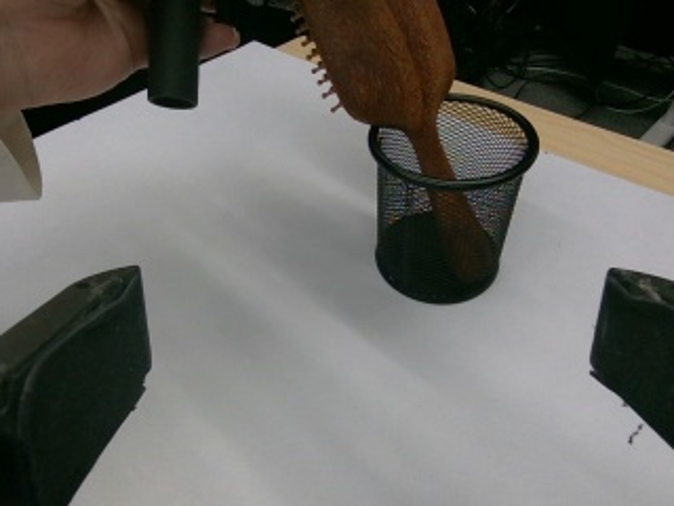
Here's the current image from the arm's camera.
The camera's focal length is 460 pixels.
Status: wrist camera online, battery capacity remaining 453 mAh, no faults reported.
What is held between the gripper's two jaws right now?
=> nothing
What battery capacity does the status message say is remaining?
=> 453 mAh
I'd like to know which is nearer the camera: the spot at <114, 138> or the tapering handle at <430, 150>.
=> The tapering handle at <430, 150>
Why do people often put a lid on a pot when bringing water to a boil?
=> A lid traps heat, so the water boils sooner.
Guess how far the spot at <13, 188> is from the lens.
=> 20.3 centimeters
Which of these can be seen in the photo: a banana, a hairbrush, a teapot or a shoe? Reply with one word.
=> hairbrush
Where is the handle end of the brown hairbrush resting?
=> inside the black mesh cup
